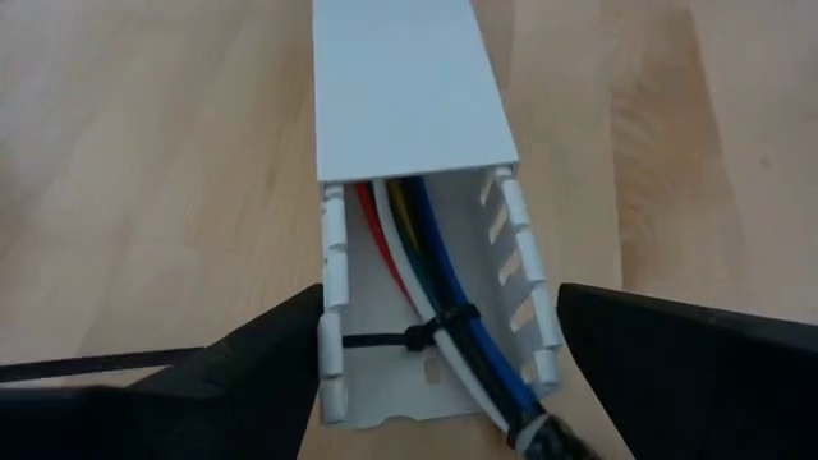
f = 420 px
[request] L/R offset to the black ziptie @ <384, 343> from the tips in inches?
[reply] left by 0.7 in
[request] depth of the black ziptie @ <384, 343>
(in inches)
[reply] 4.9 in
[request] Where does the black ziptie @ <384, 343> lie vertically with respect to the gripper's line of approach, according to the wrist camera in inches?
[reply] down by 0.7 in
